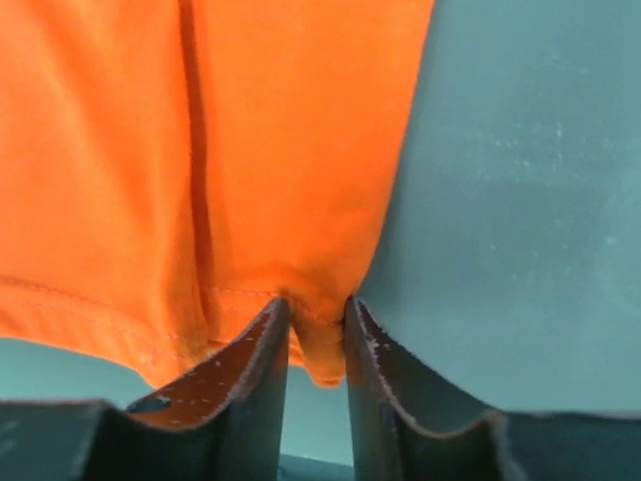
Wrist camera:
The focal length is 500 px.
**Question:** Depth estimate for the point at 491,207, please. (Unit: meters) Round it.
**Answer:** 0.13 meters

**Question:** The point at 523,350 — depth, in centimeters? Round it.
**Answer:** 14 centimeters

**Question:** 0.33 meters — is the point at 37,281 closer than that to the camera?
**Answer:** Yes

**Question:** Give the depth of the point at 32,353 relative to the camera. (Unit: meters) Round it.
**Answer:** 0.18 meters

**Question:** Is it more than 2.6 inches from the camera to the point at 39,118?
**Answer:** Yes

